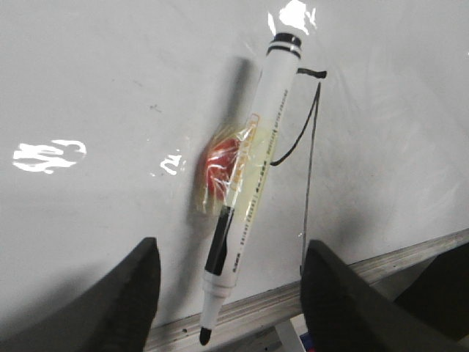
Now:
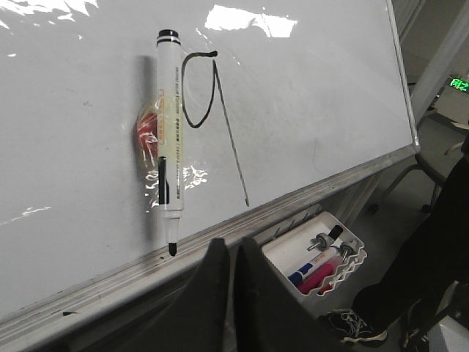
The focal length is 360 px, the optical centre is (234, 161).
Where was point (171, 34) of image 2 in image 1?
[292, 41]
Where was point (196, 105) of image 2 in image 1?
[282, 137]
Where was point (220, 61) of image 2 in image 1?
[326, 86]
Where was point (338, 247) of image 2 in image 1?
hidden
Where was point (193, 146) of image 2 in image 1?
[264, 188]
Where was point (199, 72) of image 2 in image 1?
[299, 94]
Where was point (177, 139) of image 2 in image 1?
[257, 190]
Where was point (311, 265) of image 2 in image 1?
hidden
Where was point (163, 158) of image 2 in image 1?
[230, 210]
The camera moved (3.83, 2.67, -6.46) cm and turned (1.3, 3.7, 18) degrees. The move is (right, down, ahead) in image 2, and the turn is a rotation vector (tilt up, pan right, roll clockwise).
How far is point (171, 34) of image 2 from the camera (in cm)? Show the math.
Same point in image 1: (292, 41)
Lens distortion: small
With the camera's turn undone = (292, 41) rotated by (-1.3, -3.7, -18) degrees = (230, 42)
Disparity in x = 230 - 171 = 59 px
Pixels from centre = 230 - 234 = -4 px
Depth = (focal length * move right - pixels from centre * move ahead) / disparity = (360 * 3.83 - (-4) * (-6.46)) / 59 = (1378.8 - 25.84) / 59 = 1352.96 / 59 = 22.9 cm
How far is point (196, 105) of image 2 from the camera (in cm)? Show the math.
Same point in image 1: (282, 137)
Lens distortion: small
With the camera's turn undone = (282, 137) rotated by (-1.3, -3.7, -18) degrees = (250, 135)
Disparity in x = 250 - 196 = 54 px
Pixels from centre = 250 - 234 = 16 px
Depth = (focal length * move right - pixels from centre * move ahead) / disparity = (360 * 3.83 - 16 * (-6.46)) / 54 = (1378.8 - (-103.36)) / 54 = 1482.16 / 54 = 27.4 cm
